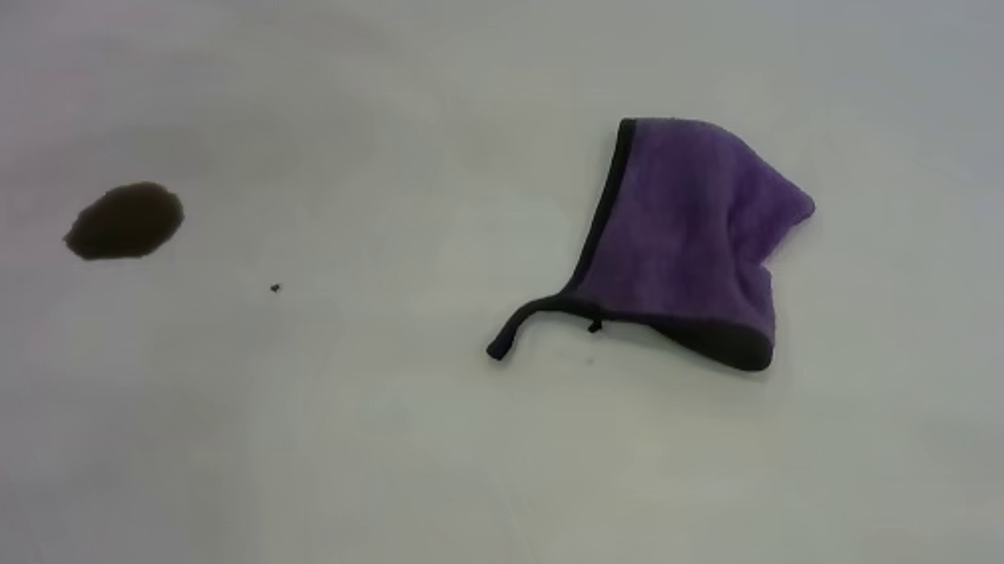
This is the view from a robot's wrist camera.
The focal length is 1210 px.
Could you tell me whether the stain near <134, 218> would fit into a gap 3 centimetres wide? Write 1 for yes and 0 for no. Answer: 0
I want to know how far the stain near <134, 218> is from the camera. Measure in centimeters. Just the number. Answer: 58.3
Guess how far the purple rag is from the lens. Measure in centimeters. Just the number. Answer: 57.6
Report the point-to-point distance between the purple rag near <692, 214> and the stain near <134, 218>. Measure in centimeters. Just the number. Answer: 26.6
